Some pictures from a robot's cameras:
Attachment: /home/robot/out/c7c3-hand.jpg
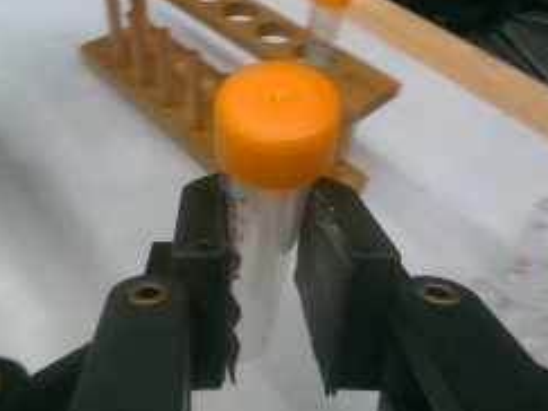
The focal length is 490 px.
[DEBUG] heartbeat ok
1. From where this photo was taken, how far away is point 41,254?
11 inches or so.
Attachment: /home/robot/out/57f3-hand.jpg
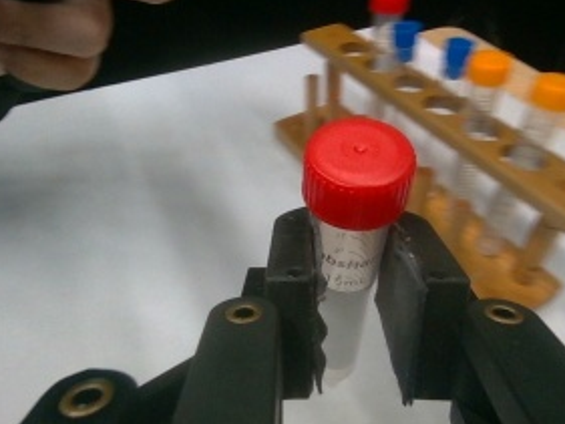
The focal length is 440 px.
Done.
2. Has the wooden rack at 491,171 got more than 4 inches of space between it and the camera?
Yes
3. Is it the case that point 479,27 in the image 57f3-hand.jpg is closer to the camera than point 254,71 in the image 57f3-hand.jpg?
No
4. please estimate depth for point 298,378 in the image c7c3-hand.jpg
Estimated at 10 inches.
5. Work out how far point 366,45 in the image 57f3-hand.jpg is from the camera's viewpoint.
13 inches, roughly.
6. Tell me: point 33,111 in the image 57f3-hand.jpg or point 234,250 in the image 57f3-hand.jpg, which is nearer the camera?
point 234,250 in the image 57f3-hand.jpg
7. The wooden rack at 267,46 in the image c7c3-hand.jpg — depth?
That's 11 inches.
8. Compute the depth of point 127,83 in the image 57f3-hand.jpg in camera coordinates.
Looks like 18 inches.
